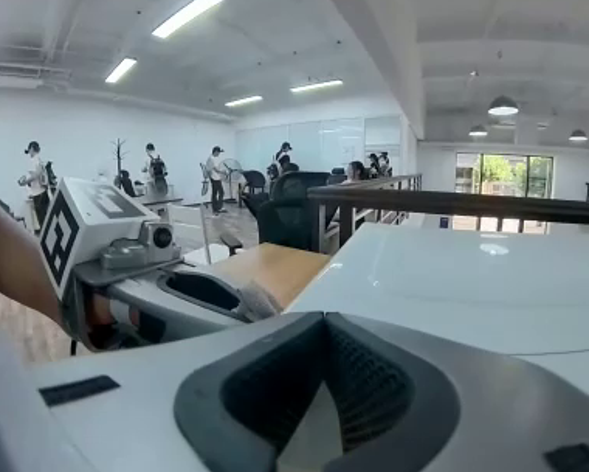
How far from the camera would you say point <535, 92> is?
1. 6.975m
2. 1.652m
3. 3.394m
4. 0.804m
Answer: 3. 3.394m
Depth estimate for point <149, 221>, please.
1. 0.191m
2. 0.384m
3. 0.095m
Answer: 1. 0.191m
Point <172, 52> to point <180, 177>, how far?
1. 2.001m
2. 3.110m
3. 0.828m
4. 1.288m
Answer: 2. 3.110m
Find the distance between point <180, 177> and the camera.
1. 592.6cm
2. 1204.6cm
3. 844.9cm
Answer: 1. 592.6cm
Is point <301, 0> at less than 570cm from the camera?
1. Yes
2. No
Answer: 1. Yes
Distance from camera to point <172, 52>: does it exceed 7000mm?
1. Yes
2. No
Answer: 2. No
